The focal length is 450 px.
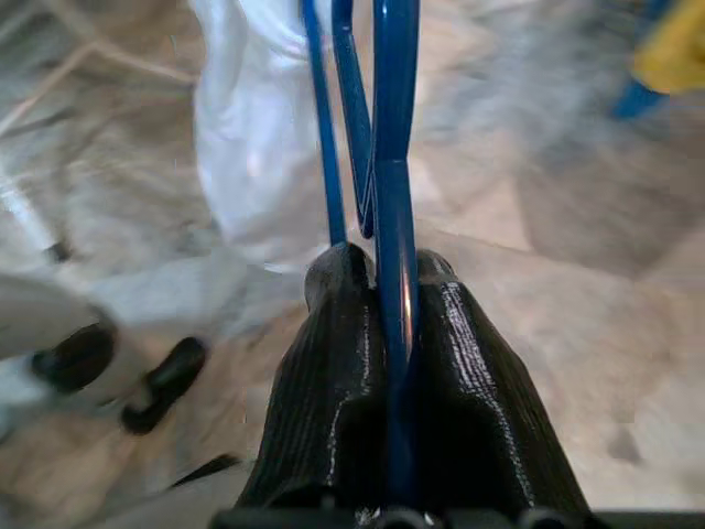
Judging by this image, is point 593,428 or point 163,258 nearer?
point 593,428

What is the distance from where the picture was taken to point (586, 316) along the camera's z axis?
0.814 metres

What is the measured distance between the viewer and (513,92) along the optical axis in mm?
973

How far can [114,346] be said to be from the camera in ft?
1.605

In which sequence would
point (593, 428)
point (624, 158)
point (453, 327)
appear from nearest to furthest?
point (453, 327)
point (593, 428)
point (624, 158)

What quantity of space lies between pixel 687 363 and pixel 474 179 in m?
0.499

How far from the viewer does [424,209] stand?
2.933 feet

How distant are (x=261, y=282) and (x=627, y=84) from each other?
88.0 cm

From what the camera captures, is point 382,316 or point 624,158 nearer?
point 382,316

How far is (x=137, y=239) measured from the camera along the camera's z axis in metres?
0.930

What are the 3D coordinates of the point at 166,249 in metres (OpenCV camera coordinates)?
(-0.377, -0.024, 0.914)

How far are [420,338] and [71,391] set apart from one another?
0.514 metres

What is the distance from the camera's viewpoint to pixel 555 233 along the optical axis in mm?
859

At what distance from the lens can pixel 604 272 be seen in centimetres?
83.4

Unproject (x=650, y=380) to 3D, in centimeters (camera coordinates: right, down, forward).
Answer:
(51.6, 20.6, 77.2)

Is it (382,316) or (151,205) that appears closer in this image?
(382,316)

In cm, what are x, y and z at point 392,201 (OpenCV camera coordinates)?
(0.7, -1.0, 7.4)

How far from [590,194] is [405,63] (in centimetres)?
94.0

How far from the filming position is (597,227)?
2.813ft

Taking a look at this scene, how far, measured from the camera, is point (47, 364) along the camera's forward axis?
0.426 meters

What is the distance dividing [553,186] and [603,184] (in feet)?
0.316

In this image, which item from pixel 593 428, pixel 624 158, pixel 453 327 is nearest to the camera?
pixel 453 327

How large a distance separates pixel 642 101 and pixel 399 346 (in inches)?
36.91
